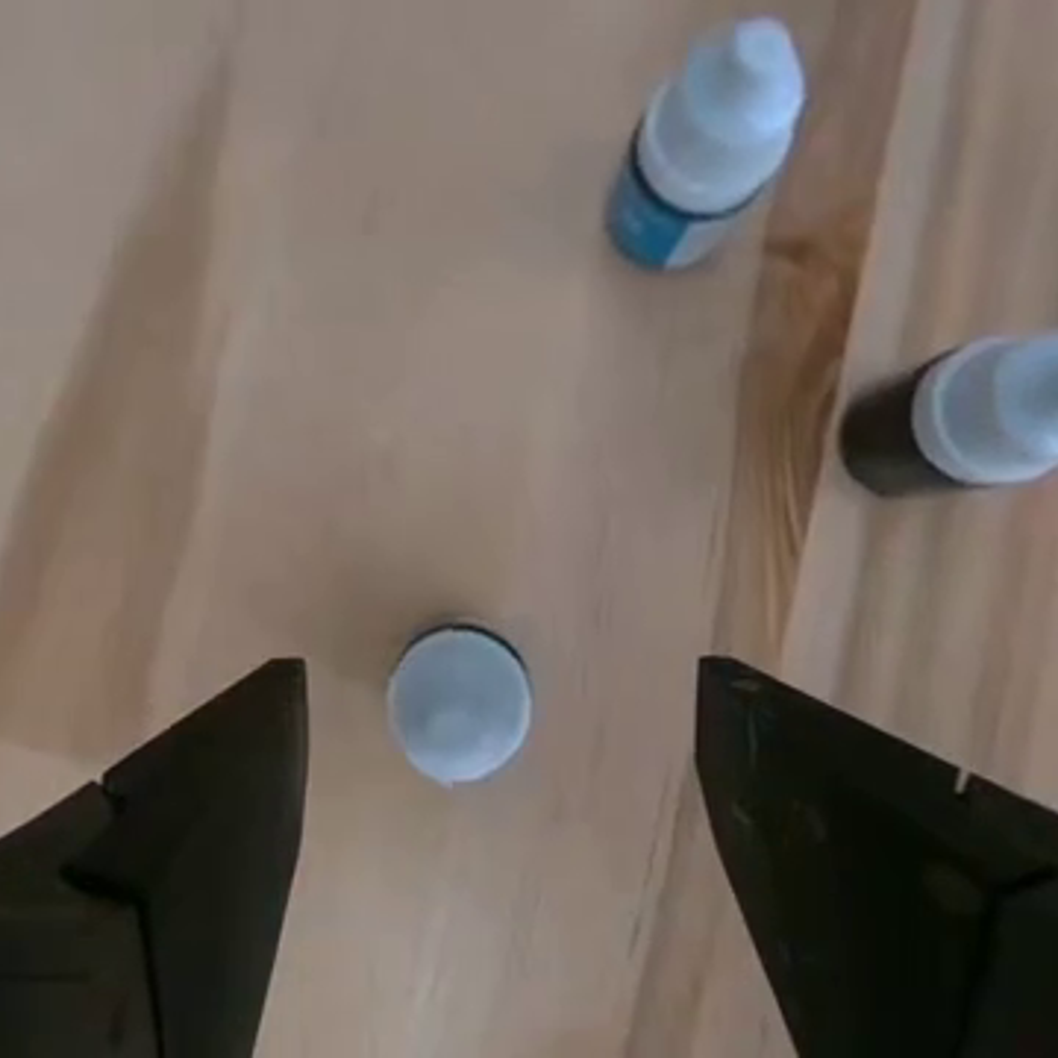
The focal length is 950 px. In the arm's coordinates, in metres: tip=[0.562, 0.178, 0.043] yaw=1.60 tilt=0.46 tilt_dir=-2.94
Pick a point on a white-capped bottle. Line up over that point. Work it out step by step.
White-capped bottle: at (462, 706)
Where the gripper would land: (512, 688)
Error right in the picture ≈ -0.006 m
Error up in the picture ≈ -0.002 m
Picture right, in the arm's axes = (cos(yaw), sin(yaw)) = (cos(1.60), sin(1.60)) = (-0.029, 1.000)
Picture up, in the arm's axes = (-sin(yaw), cos(yaw)) = (-1.000, -0.029)
Move = error right × picture right + error up × picture up = -0.006 × (-0.029, 1.000) + (-0.002) × (-1.000, -0.029) = (0.002, -0.006) m
New position = tip + move = (0.562, 0.178) + (0.002, -0.006) = (0.564, 0.172) m
Length of the move = √(0.002² + (-0.006)²) = 0.006 m
Lined up before moving (within 0.02 m)? 0.006 < 0.02, so yes
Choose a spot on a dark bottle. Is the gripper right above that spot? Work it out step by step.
Dark bottle: at (980, 415)
Where the gripper would land: (512, 688)
Error right in the picture ≈ 0.054 m
Error up in the picture ≈ 0.031 m
Picture right, in the arm's axes = (cos(yaw), sin(yaw)) = (cos(1.60), sin(1.60)) = (-0.029, 1.000)
Picture up, in the arm's axes = (-sin(yaw), cos(yaw)) = (-1.000, -0.029)
Move = error right × picture right + error up × picture up = 0.054 × (-0.029, 1.000) + 0.031 × (-1.000, -0.029) = (-0.033, 0.053) m
New position = tip + move = (0.562, 0.178) + (-0.033, 0.053) = (0.529, 0.231) m
Length of the move = √((-0.033)² + 0.053²) = 0.062 m
Lined up (within 0.02 m)? 0.062 ≥ 0.02, so no
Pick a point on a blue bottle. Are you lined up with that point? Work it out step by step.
Blue bottle: at (700, 148)
Where the gripper would land: (512, 688)
Error right in the picture ≈ 0.022 m
Error up in the picture ≈ 0.062 m
Picture right, in the arm's axes = (cos(yaw), sin(yaw)) = (cos(1.60), sin(1.60)) = (-0.029, 1.000)
Picture up, in the arm's axes = (-sin(yaw), cos(yaw)) = (-1.000, -0.029)
Move = error right × picture right + error up × picture up = 0.022 × (-0.029, 1.000) + 0.062 × (-1.000, -0.029) = (-0.063, 0.020) m
New position = tip + move = (0.562, 0.178) + (-0.063, 0.020) = (0.499, 0.198) m
Length of the move = √((-0.063)² + 0.020²) = 0.066 m
Lined up (within 0.02 m)? 0.066 ≥ 0.02, so no
